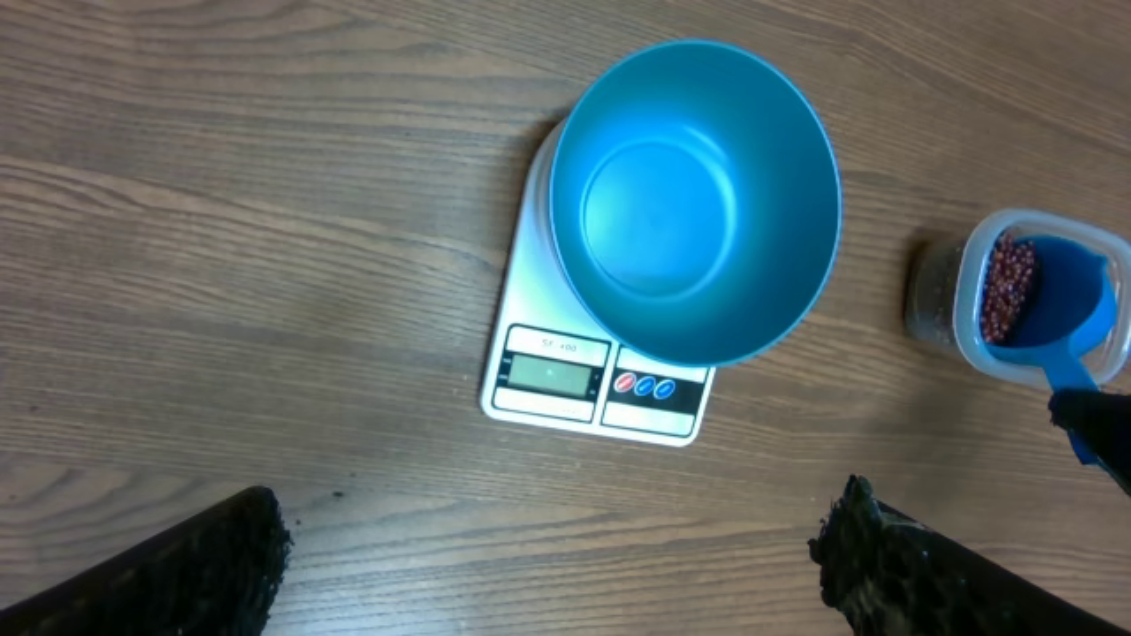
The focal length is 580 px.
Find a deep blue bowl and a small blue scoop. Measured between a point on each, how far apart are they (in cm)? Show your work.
Deep blue bowl: at (697, 179), depth ≈ 36.7 cm
Small blue scoop: at (1062, 329), depth ≈ 38.7 cm
Difference in the image plane ≈ 27.2 cm
Depth difference = 38.7 - 36.7 = 2.0 cm
Straight-line distance = √(difference in the image plane² + depth difference²) = √(27.2² + 2.0²) = 27.3 cm
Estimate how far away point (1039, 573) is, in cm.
51.5
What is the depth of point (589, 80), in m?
0.38
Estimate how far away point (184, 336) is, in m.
0.32
